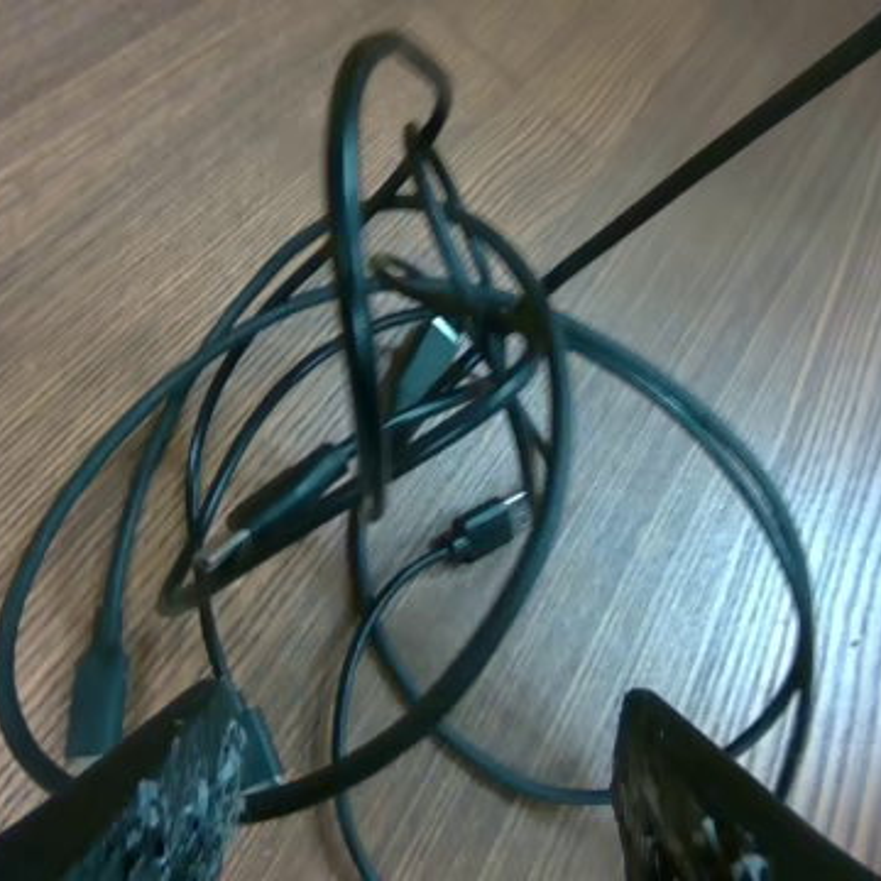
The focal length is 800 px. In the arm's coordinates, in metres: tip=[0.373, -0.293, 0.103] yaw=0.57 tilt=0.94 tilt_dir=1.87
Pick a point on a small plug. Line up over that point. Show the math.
Small plug: at (96, 720)
Spot straight below the gripper: (267, 765)
Error right in the image ≈ -0.041 m
Error up in the image ≈ 0.008 m
Image right, in the arm's axes = (cos(yaw), sin(yaw)) = (cos(0.57), sin(0.57)) = (0.842, 0.540)
Image up, in the arm's axes = (-sin(yaw), cos(yaw)) = (-0.540, 0.842)
Move = error right × image right + error up × image up = -0.041 × (0.842, 0.540) + 0.008 × (-0.540, 0.842) = (-0.039, -0.015) m
Goal = tip + move = (0.373, -0.293) + (-0.039, -0.015) = (0.334, -0.308) m
Distance to move = √((-0.039)² + (-0.015)²) = 0.042 m
Lined up already (within 0.02 m)? 0.042 ≥ 0.02, so no
